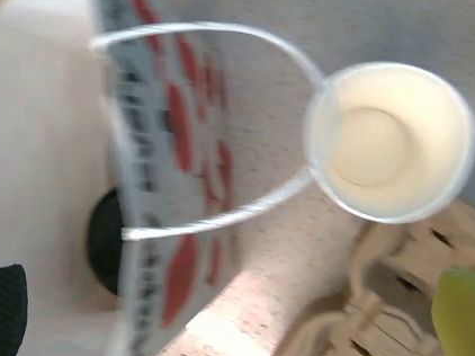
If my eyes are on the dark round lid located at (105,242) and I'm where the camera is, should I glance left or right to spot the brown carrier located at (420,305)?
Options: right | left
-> right
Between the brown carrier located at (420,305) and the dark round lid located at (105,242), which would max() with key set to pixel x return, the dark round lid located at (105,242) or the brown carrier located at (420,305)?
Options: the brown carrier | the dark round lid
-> the brown carrier
